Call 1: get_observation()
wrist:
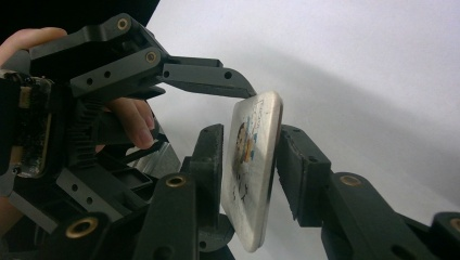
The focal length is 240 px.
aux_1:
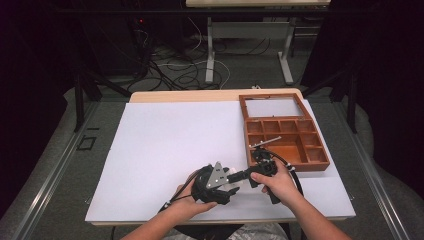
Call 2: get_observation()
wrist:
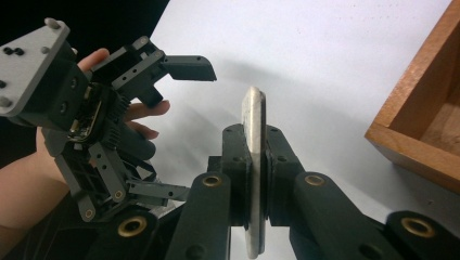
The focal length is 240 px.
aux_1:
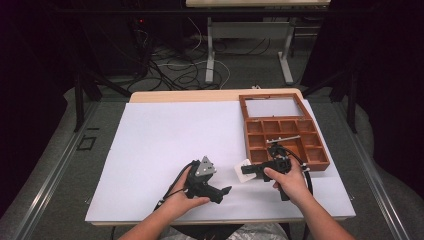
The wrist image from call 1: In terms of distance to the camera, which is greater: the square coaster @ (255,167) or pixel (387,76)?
Probably pixel (387,76).

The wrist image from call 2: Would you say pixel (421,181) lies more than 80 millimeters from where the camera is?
Yes.

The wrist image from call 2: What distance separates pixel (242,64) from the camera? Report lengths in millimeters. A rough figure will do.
Its depth is about 262 millimeters.

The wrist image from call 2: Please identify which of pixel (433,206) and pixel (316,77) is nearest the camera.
I'd say pixel (433,206).

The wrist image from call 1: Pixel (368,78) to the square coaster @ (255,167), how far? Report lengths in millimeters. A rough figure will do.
roughly 118 millimeters

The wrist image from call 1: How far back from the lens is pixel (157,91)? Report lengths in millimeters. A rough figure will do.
142 millimeters, roughly.

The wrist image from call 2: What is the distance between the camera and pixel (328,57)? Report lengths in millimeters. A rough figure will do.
It's about 187 millimeters away.

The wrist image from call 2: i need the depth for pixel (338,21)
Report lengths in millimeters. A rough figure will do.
It's 191 millimeters away.

